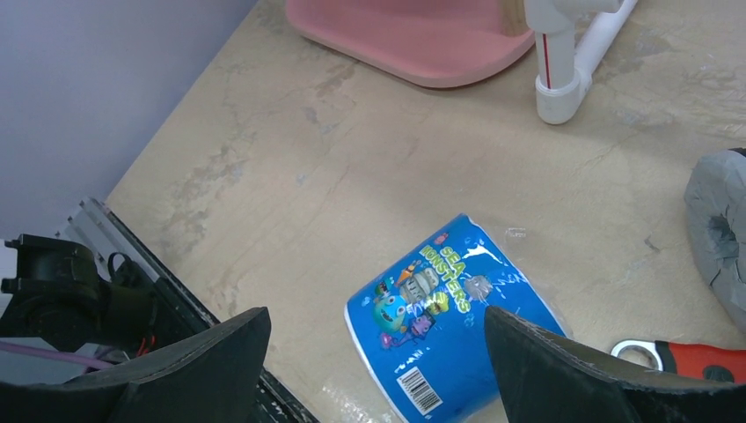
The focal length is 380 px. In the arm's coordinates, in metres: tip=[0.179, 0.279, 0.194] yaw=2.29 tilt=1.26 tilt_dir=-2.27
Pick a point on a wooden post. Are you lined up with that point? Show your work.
Wooden post: at (511, 18)
Going straight down, the gripper lands at: (432, 342)
Offset right in the picture ≈ 0.085 m
Offset up in the picture ≈ 0.295 m
Picture right, in the arm's axes = (cos(yaw), sin(yaw)) = (cos(2.29), sin(2.29)) = (-0.659, 0.752)
Picture up, in the arm's axes = (-sin(yaw), cos(yaw)) = (-0.752, -0.659)
Move = offset right × picture right + offset up × picture up = 0.085 × (-0.659, 0.752) + 0.295 × (-0.752, -0.659) = (-0.278, -0.130) m
New position = tip + move = (0.179, 0.279) + (-0.278, -0.130) = (-0.099, 0.149) m
Length of the move = √((-0.278)² + (-0.130)²) = 0.307 m
Lined up (within 0.02 m)? 0.307 ≥ 0.02, so no
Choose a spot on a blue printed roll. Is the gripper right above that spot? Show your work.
Blue printed roll: at (415, 313)
Going straight down, the gripper lands at: (432, 342)
Offset right in the picture ≈ -0.008 m
Offset up in the picture ≈ 0.016 m
Picture right, in the arm's axes = (cos(yaw), sin(yaw)) = (cos(2.29), sin(2.29)) = (-0.659, 0.752)
Picture up, in the arm's axes = (-sin(yaw), cos(yaw)) = (-0.752, -0.659)
Move = offset right × picture right + offset up × picture up = -0.008 × (-0.659, 0.752) + 0.016 × (-0.752, -0.659) = (-0.007, -0.017) m
New position = tip + move = (0.179, 0.279) + (-0.007, -0.017) = (0.172, 0.262) m
Length of the move = √((-0.007)² + (-0.017)²) = 0.018 m
Lined up (within 0.02 m)? 0.018 < 0.02, so yes
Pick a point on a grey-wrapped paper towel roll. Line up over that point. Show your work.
Grey-wrapped paper towel roll: at (716, 189)
Going straight down, the gripper lands at: (432, 342)
Offset right in the picture ≈ 0.162 m
Offset up in the picture ≈ 0.075 m
Picture right, in the arm's axes = (cos(yaw), sin(yaw)) = (cos(2.29), sin(2.29)) = (-0.659, 0.752)
Picture up, in the arm's axes = (-sin(yaw), cos(yaw)) = (-0.752, -0.659)
Move = offset right × picture right + offset up × picture up = 0.162 × (-0.659, 0.752) + 0.075 × (-0.752, -0.659) = (-0.163, 0.072) m
New position = tip + move = (0.179, 0.279) + (-0.163, 0.072) = (0.016, 0.351) m
Length of the move = √((-0.163)² + 0.072²) = 0.178 m
Lined up before the move (within 0.02 m)? 0.178 ≥ 0.02, so no
